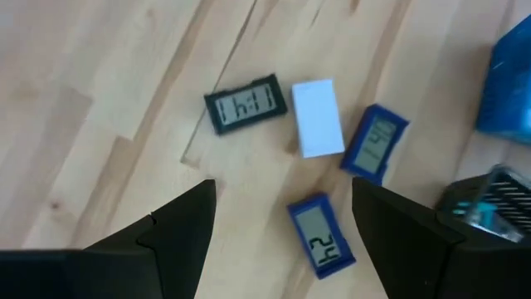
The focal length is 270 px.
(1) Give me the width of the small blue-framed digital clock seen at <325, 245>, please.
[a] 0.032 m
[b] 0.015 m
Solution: a
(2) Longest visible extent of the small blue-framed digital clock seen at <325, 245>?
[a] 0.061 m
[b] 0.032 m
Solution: a
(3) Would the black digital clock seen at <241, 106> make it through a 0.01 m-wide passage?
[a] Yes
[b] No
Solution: b
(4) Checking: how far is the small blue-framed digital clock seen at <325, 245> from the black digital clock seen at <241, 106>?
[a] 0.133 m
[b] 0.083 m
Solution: a
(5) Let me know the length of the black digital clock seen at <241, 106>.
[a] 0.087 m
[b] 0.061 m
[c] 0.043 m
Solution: b
